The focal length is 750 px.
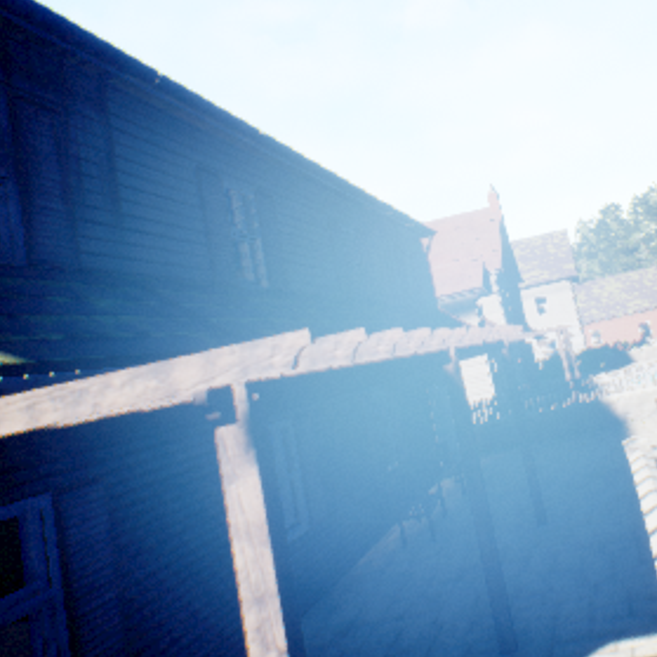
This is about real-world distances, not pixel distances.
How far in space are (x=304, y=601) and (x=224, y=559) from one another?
7.23 feet

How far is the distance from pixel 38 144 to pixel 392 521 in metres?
10.2

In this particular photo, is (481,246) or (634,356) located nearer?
(481,246)

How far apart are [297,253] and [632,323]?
6750 cm

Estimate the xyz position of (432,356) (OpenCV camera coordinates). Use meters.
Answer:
(1.01, 0.24, 7.07)

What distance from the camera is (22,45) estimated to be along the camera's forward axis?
25.3ft

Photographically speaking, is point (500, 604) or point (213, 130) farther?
point (213, 130)

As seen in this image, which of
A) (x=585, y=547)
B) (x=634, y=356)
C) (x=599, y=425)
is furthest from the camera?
(x=634, y=356)

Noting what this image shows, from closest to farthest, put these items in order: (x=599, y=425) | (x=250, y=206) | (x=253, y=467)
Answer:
(x=253, y=467) → (x=250, y=206) → (x=599, y=425)

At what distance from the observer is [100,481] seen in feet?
25.2

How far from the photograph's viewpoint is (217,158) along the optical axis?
439 inches

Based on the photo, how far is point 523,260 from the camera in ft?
197

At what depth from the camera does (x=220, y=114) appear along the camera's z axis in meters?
10.5

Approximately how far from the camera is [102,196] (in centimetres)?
849

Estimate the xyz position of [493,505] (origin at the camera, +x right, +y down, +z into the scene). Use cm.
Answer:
(329, 336, 1481)

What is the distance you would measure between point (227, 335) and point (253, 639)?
492cm

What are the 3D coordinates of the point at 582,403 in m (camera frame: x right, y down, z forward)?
(7.52, 2.21, 21.51)

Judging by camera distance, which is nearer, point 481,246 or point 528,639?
point 528,639

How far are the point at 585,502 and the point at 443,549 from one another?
8.71 feet

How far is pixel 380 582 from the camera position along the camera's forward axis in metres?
11.6

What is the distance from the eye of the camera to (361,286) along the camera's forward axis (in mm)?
16602

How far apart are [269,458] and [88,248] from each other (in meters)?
5.26

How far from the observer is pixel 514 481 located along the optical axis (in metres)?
16.6
